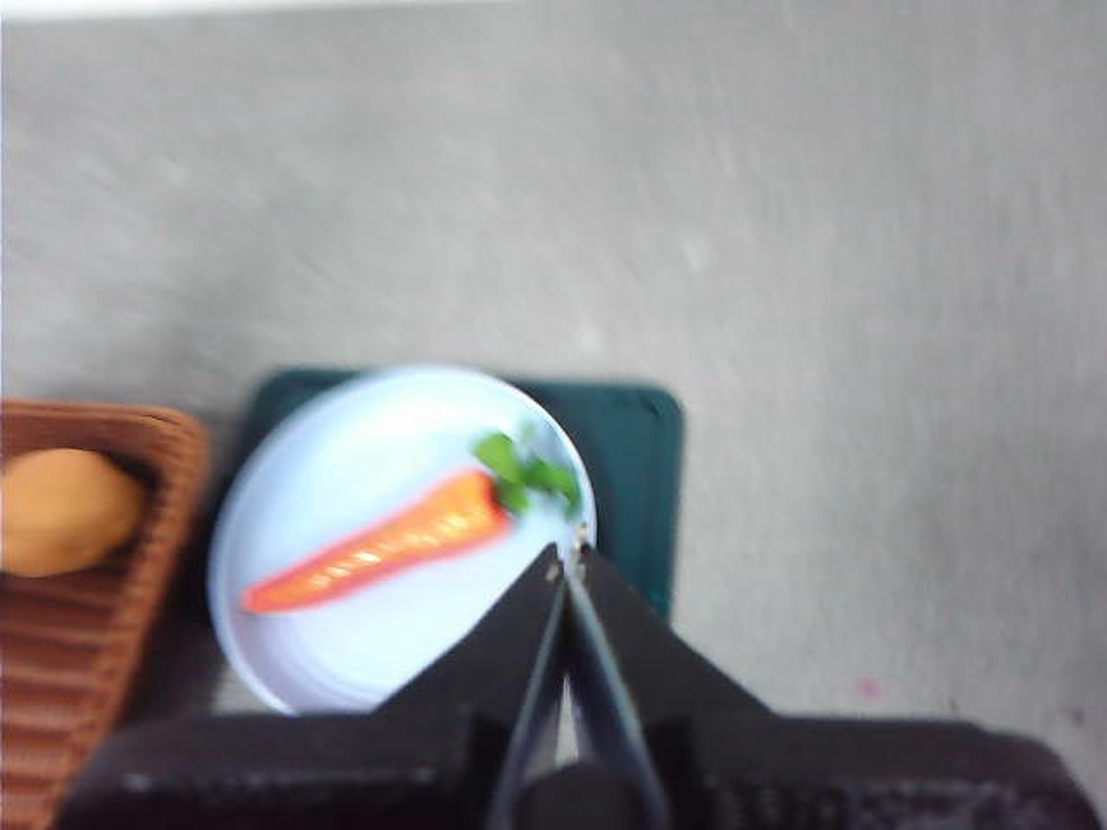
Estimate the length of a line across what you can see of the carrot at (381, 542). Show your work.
True size ≈ 13.7 cm
Edges: (242, 597), (495, 498)
Size in pixels = √((495 - 242)² + (597 - 498)²) = 272 px
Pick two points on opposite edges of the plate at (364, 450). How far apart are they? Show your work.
True size ≈ 19.6 cm
Edges: (222, 644), (539, 406)
Size in pixels = √((539 - 222)² + (644 - 406)²) = 396 px
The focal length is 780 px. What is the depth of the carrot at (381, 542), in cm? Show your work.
Distance from the camera = focal length × true size / size in pixels = 780 × 13.7 / 272 = 39.3 cm
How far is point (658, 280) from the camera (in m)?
0.498
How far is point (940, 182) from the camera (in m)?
0.505
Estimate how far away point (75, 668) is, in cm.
40.9
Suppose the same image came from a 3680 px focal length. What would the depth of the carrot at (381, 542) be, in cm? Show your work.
Distance from the camera = focal length × true size / size in pixels = 3680 × 13.7 / 272 = 185.4 cm
